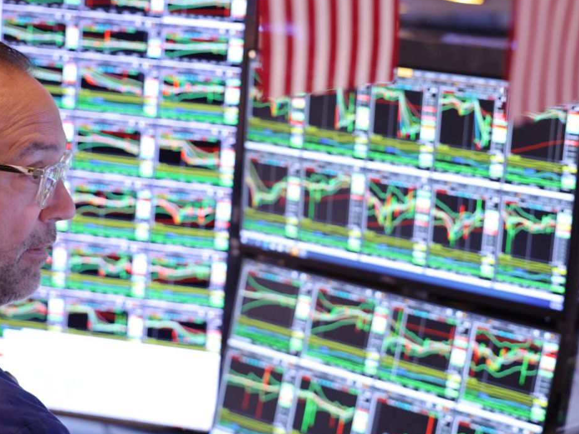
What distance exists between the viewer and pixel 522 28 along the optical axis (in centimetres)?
170

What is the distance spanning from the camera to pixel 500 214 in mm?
1749

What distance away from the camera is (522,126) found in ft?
5.62

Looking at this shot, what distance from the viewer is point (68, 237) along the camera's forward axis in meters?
2.18

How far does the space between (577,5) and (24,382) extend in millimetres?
1693

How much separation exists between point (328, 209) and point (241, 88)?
0.37 m

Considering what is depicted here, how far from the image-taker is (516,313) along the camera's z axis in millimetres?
1763

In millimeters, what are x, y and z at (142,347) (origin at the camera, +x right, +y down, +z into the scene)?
(-395, 350, 2168)

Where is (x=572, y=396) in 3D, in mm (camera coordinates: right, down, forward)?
(599, 380, 1723)

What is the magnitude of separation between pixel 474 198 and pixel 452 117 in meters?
0.18

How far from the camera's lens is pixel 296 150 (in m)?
1.95

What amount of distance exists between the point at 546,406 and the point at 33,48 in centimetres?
155

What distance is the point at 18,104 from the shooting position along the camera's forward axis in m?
1.20

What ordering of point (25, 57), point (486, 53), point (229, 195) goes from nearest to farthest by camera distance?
point (25, 57)
point (486, 53)
point (229, 195)

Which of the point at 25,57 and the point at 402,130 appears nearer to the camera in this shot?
the point at 25,57

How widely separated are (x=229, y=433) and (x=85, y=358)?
448 millimetres

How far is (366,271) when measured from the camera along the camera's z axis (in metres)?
1.90

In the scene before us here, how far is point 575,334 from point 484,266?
0.77 ft

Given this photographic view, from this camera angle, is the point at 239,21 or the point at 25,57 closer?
the point at 25,57

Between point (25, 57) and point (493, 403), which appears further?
point (493, 403)

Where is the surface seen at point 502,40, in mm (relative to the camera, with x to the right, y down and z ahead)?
(507, -420, 1935)

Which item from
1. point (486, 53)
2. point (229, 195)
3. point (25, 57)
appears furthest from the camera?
point (229, 195)

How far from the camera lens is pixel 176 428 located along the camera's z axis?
216 cm
